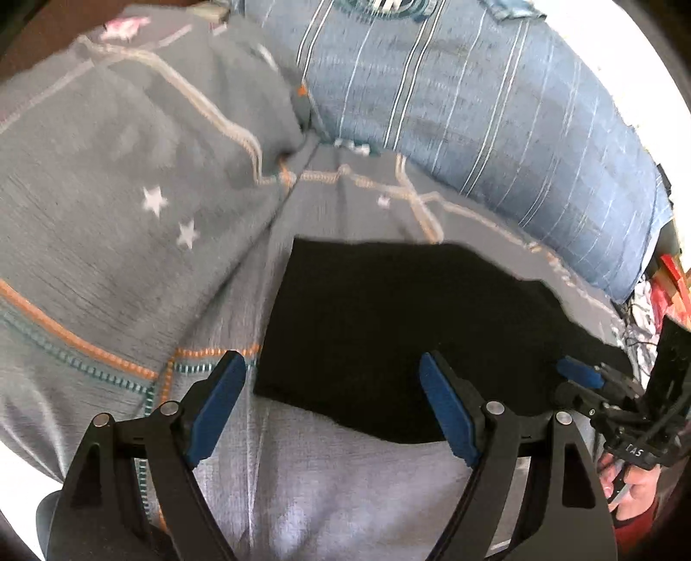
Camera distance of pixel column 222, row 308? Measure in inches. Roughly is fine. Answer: 6 inches
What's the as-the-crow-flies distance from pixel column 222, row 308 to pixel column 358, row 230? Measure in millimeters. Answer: 138 millimeters
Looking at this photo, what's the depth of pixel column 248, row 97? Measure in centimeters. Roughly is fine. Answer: 22 centimeters
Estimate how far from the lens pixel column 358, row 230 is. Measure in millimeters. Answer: 238 millimeters
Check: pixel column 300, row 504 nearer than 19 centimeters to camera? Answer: yep
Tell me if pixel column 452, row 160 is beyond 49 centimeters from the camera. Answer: nope
